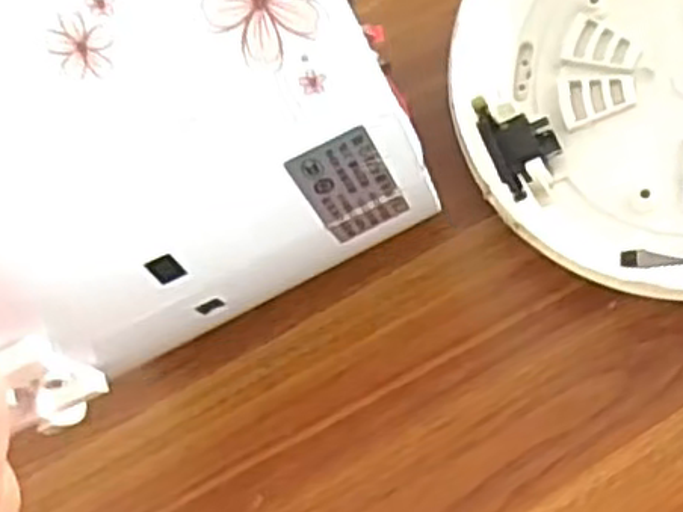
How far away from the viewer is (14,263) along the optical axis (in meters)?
0.284

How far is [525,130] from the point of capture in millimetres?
396

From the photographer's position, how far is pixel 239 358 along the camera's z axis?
1.349 feet

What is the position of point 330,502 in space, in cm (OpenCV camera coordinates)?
(-0.3, 9.9, 37.8)

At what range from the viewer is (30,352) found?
289 mm

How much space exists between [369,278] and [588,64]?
13.8cm

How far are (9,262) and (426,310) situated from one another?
17.0 centimetres

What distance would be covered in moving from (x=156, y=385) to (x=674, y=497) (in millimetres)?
221

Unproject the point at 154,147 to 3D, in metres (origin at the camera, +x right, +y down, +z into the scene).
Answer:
(-0.046, -0.028, 0.262)

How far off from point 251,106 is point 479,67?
6.97 inches

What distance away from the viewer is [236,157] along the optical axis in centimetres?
26.7

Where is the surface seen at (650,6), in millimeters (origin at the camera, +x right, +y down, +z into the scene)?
(139, -115, 402)

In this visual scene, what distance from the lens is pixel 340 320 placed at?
407mm

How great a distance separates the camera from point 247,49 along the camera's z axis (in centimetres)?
25.2

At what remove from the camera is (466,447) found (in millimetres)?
372

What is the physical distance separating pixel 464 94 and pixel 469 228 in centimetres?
5.9

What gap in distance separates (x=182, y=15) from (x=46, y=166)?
2.14 inches

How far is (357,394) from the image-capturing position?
1.281 ft
